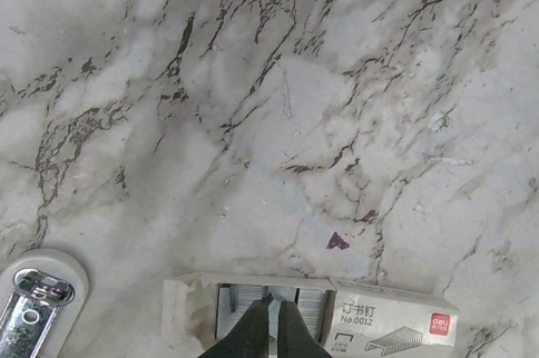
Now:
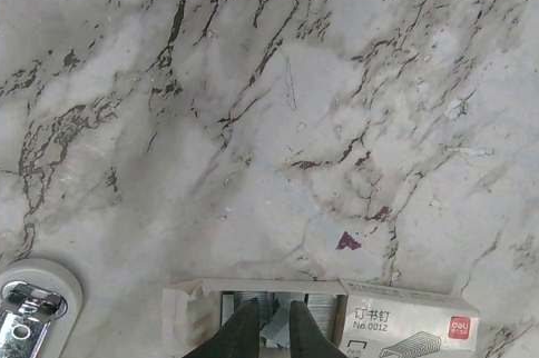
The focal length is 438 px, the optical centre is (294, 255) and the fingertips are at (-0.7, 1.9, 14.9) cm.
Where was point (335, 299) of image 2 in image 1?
[324, 294]
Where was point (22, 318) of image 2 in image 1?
[32, 303]
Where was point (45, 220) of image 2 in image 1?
[57, 213]
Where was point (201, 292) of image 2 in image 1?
[199, 285]
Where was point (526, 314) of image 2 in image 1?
[504, 315]
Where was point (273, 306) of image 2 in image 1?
[266, 299]
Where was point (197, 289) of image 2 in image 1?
[196, 281]
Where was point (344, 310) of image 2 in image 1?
[332, 305]
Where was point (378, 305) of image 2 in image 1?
[364, 300]
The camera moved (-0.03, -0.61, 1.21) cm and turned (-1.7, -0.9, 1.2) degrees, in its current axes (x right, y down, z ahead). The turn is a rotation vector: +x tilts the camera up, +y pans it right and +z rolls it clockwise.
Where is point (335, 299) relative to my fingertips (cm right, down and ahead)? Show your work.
In image 1: (324, 294)
Lens distortion: small
With the camera's turn undone = (324, 294) rotated by (1.7, 0.9, -1.2) degrees = (332, 280)
Shift in y = 280 - 299 = -19 px
Pixels from centre = 280 - 255 = 25 px
Depth = (focal length · move down - pixels from centre · move ahead) / shift = (438 · (-0.61) - 25 · 1.21) / (-19) = (-267.18 - 30.25) / (-19) = -297.43 / (-19) = 15.7 cm
Right of the camera = (x - centre x) · depth / focal length = (335 - 294) · 15.7 / 438 = 1.5 cm
Down from the camera = (y - centre y) · depth / focal length = (299 - 255) · 15.7 / 438 = 1.6 cm
From the fingertips = (right, down, depth) - fingertips = (1.5, 1.6, 15.7) - (-0.7, 1.9, 14.9) = (2.2, -0.3, 0.8) cm
Between the fingers? maybe
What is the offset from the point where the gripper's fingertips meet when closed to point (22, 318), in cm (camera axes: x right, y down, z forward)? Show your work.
In image 1: (32, 303)
Lens distortion: small
With the camera's turn undone = (32, 303) rotated by (1.7, 0.9, -1.2) degrees = (43, 295)
Shift in y = 295 - 318 = -23 px
Pixels from centre = 295 - 255 = 40 px
Depth = (focal length · move down - pixels from centre · move ahead) / shift = (438 · (-0.61) - 40 · 1.21) / (-23) = (-267.18 - 48.4) / (-23) = -315.58 / (-23) = 13.7 cm
Right of the camera = (x - centre x) · depth / focal length = (22 - 294) · 13.7 / 438 = -8.5 cm
Down from the camera = (y - centre y) · depth / focal length = (318 - 255) · 13.7 / 438 = 2.0 cm
From the fingertips = (right, down, depth) - fingertips = (-8.5, 2.0, 13.7) - (-0.7, 1.9, 14.9) = (-7.8, 0.1, -1.2) cm
Between the fingers? no
